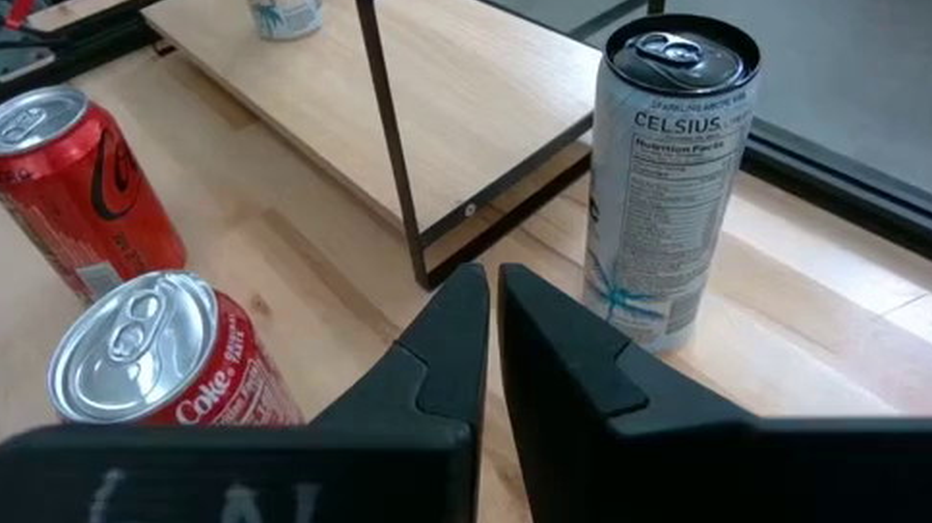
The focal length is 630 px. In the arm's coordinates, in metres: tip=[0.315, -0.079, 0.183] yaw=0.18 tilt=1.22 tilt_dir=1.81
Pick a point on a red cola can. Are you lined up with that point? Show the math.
Red cola can: at (161, 359)
Where the gripper would land if it went straight down: below the picture
Gap right in the picture ≈ -0.108 m
Gap up in the picture ≈ 0.040 m
Picture right, in the arm's axes = (cos(yaw), sin(yaw)) = (cos(0.18), sin(0.18)) = (0.984, 0.179)
Picture up, in the arm's axes = (-sin(yaw), cos(yaw)) = (-0.179, 0.984)
Move = gap right * picture right + gap up * picture up = -0.108 * (0.984, 0.179) + 0.040 * (-0.179, 0.984) = (-0.113, 0.020) m
New position = tip + move = (0.315, -0.079) + (-0.113, 0.020) = (0.202, -0.059) m
Distance to move = sqrt((-0.113)^2 + 0.020^2) = 0.115 m
Lined up (within 0.02 m)? 0.115 >= 0.02, so no
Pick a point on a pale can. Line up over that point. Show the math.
Pale can: at (680, 64)
Where the gripper would land if it went straight down: below the picture
Gap right in the picture ≈ 0.067 m
Gap up in the picture ≈ 0.123 m
Picture right, in the arm's axes = (cos(yaw), sin(yaw)) = (cos(0.18), sin(0.18)) = (0.984, 0.179)
Picture up, in the arm's axes = (-sin(yaw), cos(yaw)) = (-0.179, 0.984)
Move = gap right * picture right + gap up * picture up = 0.067 * (0.984, 0.179) + 0.123 * (-0.179, 0.984) = (0.044, 0.133) m
New position = tip + move = (0.315, -0.079) + (0.044, 0.133) = (0.359, 0.054) m
Distance to move = sqrt(0.044^2 + 0.133^2) = 0.140 m
Lined up before the move (within 0.02 m)? 0.140 >= 0.02, so no
